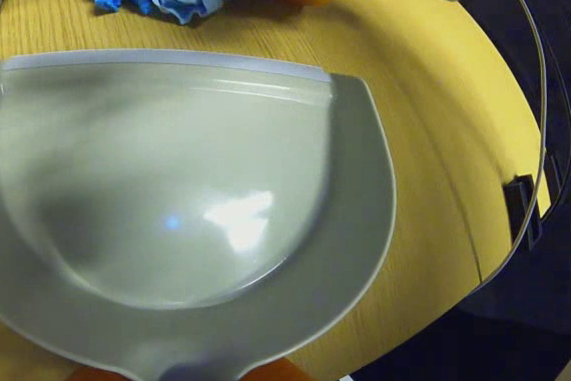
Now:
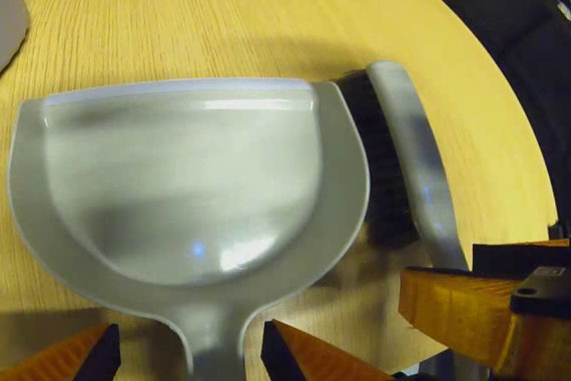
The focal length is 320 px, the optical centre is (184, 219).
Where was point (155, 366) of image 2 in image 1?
hidden
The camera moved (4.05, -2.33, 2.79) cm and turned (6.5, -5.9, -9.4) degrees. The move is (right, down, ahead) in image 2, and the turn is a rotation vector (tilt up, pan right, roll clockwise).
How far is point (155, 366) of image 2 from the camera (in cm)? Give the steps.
In image 1: hidden, so can't triangulate
Depth ~ 16.8 cm
